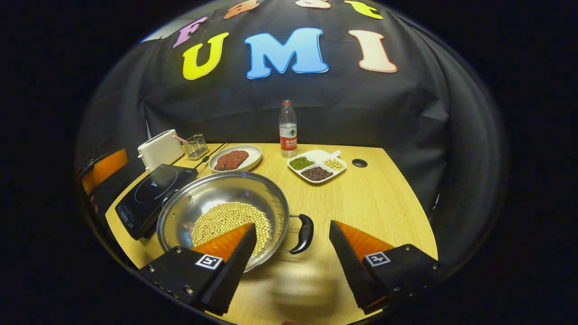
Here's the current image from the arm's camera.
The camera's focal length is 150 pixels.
### What's the camera's distance to the steel pot at (212, 198)?
a) 44 cm
b) 30 cm
c) 65 cm
b

### What's the camera's distance to the spot at pixel (306, 160)?
a) 30 cm
b) 108 cm
c) 71 cm
d) 46 cm
d

### What's the camera's distance to the spot at pixel (247, 131)?
a) 43 cm
b) 64 cm
c) 19 cm
d) 29 cm
b

### What's the camera's distance to the spot at pixel (406, 188)?
a) 30 cm
b) 119 cm
c) 236 cm
d) 60 cm
a

### What's the camera's distance to the spot at pixel (288, 127)?
a) 86 cm
b) 161 cm
c) 46 cm
d) 24 cm
c

### What's the camera's distance to the spot at pixel (244, 119)?
a) 61 cm
b) 94 cm
c) 39 cm
d) 145 cm
a

### camera to the spot at pixel (410, 141) distance pls
a) 44 cm
b) 22 cm
c) 11 cm
d) 5 cm
a

